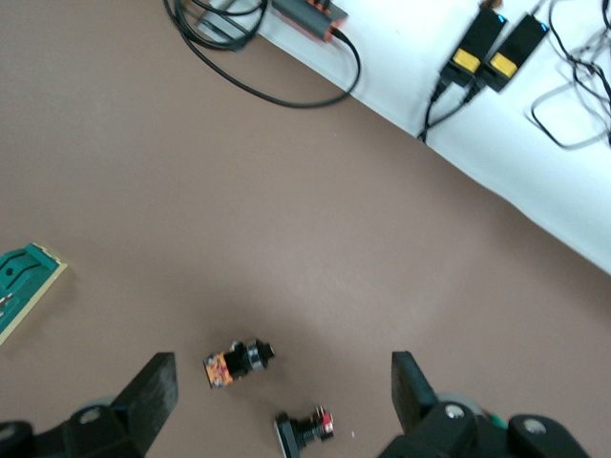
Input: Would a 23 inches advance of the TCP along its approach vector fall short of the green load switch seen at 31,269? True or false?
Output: false
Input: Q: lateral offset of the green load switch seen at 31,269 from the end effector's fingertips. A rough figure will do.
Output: 30 centimeters to the left
